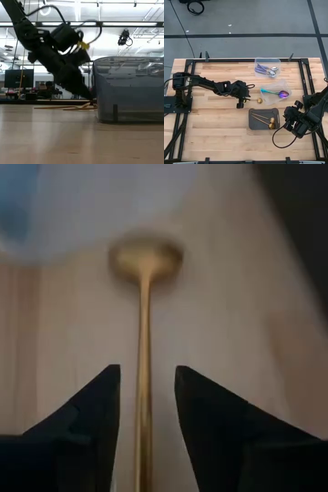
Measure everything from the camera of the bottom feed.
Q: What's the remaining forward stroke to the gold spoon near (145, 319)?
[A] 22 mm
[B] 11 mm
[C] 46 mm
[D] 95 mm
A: [C] 46 mm
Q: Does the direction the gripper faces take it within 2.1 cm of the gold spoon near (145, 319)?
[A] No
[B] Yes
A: [B] Yes
